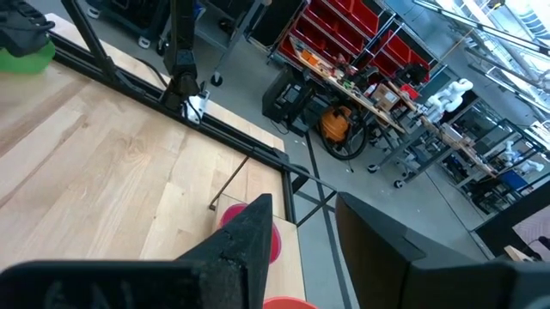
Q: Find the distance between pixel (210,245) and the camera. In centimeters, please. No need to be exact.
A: Approx. 6 cm.
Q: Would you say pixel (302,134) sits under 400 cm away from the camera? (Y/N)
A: Y.
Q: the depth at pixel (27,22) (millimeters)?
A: Approx. 446 mm.
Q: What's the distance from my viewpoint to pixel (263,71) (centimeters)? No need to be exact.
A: Approx. 412 cm.
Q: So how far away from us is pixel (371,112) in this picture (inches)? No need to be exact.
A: Approx. 139 in.
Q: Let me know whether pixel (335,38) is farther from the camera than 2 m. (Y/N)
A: Y.
